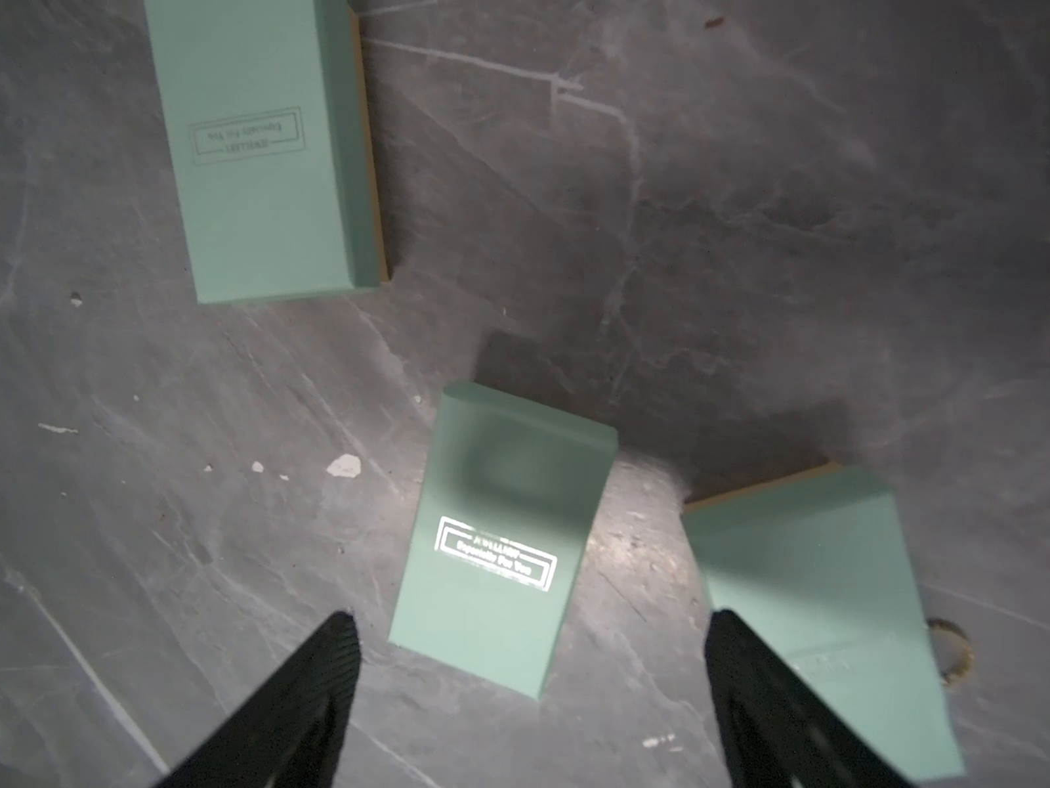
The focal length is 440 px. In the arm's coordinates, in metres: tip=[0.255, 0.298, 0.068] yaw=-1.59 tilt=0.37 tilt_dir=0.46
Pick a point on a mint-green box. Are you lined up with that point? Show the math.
Mint-green box: pixel (520, 461)
Spot straight below the gripper: (540, 559)
Offset right in the image ≈ -0.006 m
Offset up in the image ≈ 0.027 m
Image right, in the arm's axes = (cos(yaw), sin(yaw)) = (cos(-1.59), sin(-1.59)) = (-0.019, -1.000)
Image up, in the arm's axes = (-sin(yaw), cos(yaw)) = (1.000, -0.019)
Move = offset right * image right + offset up * image up = -0.006 * (-0.019, -1.000) + 0.027 * (1.000, -0.019) = (0.027, 0.005) m
Goal = tip + move = (0.255, 0.298) + (0.027, 0.005) = (0.282, 0.303) m
Length of the move = sqrt(0.027^2 + 0.005^2) = 0.027 m
Lined up (within 0.02 m)? 0.027 >= 0.02, so no
